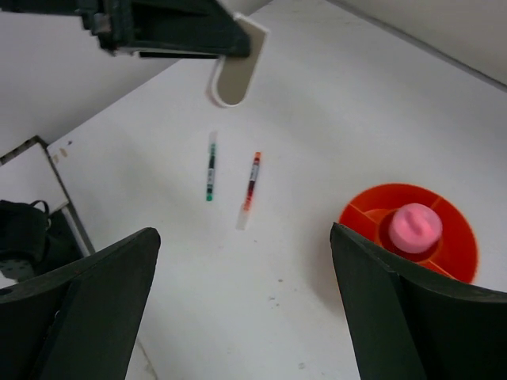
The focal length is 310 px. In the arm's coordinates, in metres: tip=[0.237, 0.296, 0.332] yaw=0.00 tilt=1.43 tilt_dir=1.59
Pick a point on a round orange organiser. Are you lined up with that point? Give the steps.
Round orange organiser: pixel (453, 256)
Where the gripper would land, going straight down: (292, 328)
Gap right in the image ≈ 0.191 m
Gap up in the image ≈ 0.058 m
Image right, in the arm's axes = (cos(yaw), sin(yaw)) = (cos(0.00), sin(0.00)) = (1.000, 0.000)
Image up, in the arm's axes = (-sin(yaw), cos(yaw)) = (0.000, 1.000)
Move = gap right · image right + gap up · image up = 0.191 · (1.000, 0.000) + 0.058 · (0.000, 1.000) = (0.191, 0.058) m
Target = tip + move = (0.237, 0.296) + (0.191, 0.058) = (0.428, 0.354) m
Distance to move = √(0.191² + 0.058²) = 0.200 m
Lined up (within 0.02 m)? 0.200 ≥ 0.02, so no
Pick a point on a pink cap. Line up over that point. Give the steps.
Pink cap: pixel (416, 225)
Where the gripper would land, going straight down: (292, 328)
Gap right in the image ≈ 0.130 m
Gap up in the image ≈ 0.061 m
Image right, in the arm's axes = (cos(yaw), sin(yaw)) = (cos(0.00), sin(0.00)) = (1.000, 0.000)
Image up, in the arm's axes = (-sin(yaw), cos(yaw)) = (0.000, 1.000)
Move = gap right · image right + gap up · image up = 0.130 · (1.000, 0.000) + 0.061 · (0.000, 1.000) = (0.130, 0.061) m
Target = tip + move = (0.237, 0.296) + (0.130, 0.061) = (0.367, 0.357) m
Distance to move = √(0.130² + 0.061²) = 0.144 m
Lined up already (within 0.02 m)? 0.144 ≥ 0.02, so no
